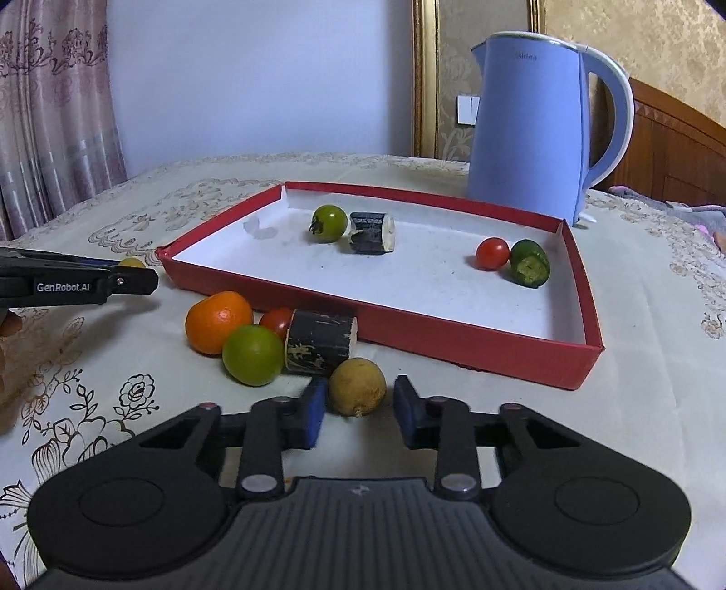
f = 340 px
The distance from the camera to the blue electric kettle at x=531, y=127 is 30 cm.
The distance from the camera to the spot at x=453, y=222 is 32 cm.
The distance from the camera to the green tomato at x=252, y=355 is 16 cm.
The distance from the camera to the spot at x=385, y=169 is 55 cm.
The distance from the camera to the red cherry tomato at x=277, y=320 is 19 cm.
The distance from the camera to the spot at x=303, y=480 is 6 cm.
